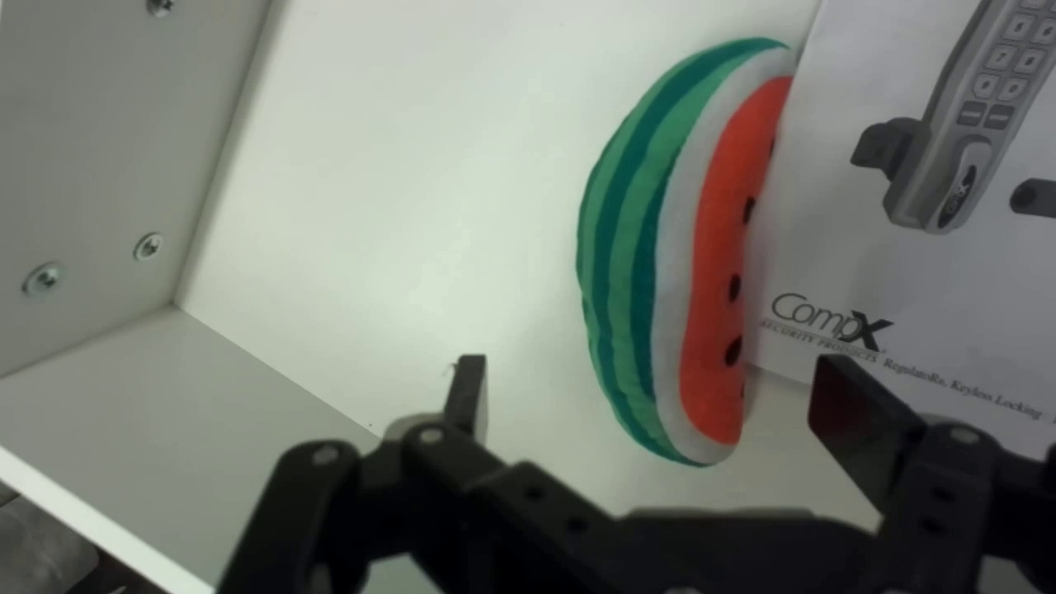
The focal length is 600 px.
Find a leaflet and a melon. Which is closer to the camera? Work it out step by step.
Leaflet: pixel (916, 256), depth ≈ 18.6 cm
Melon: pixel (652, 248), depth ≈ 15.1 cm
Comparison: 15.1 < 18.6
Closer: melon
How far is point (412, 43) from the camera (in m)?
0.204
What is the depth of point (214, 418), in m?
0.237
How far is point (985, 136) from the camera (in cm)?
17.1
